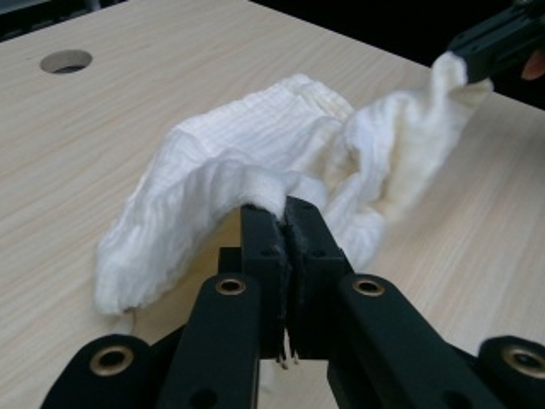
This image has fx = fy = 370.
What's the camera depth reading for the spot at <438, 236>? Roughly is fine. about 0.25 m
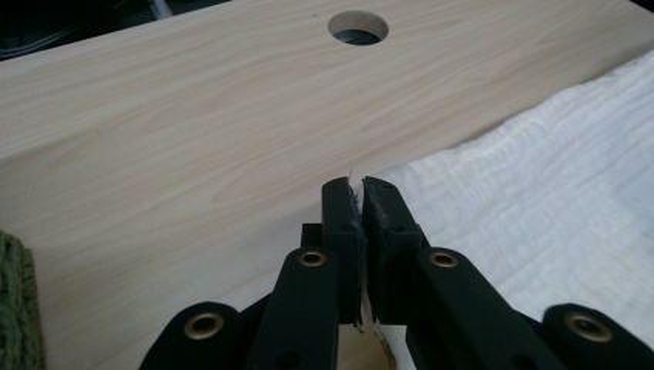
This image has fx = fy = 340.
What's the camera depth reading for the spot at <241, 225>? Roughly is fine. about 0.17 m
